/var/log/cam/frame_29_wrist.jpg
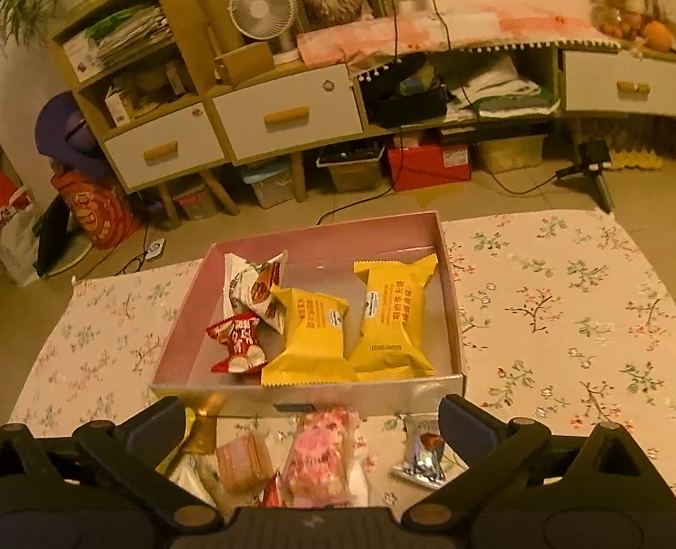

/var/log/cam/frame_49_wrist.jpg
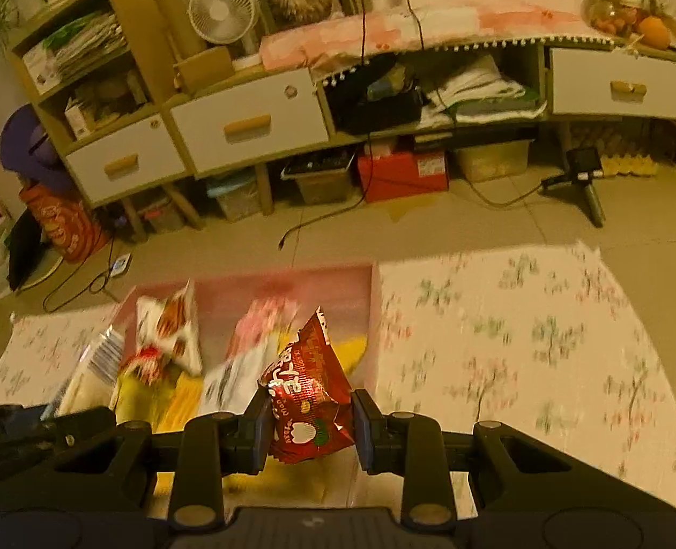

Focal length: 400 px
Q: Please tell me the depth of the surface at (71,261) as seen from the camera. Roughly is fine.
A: The depth is 126 cm.
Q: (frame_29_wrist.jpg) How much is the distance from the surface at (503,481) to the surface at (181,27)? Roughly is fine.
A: Somewhere around 113 cm.
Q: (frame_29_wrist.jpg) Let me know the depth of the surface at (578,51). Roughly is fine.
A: Approximately 76 cm.
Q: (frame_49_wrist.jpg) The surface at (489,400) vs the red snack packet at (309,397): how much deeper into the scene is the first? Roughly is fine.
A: The gap is 12 cm.
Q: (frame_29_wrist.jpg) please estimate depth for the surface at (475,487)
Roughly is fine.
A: It's roughly 6 cm from the lens.
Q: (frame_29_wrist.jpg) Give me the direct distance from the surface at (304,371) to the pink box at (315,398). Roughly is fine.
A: Roughly 2 cm.
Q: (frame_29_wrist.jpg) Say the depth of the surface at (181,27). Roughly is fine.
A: Somewhere near 84 cm.
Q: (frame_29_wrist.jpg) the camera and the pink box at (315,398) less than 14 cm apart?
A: No
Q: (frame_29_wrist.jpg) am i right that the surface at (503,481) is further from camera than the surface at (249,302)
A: No
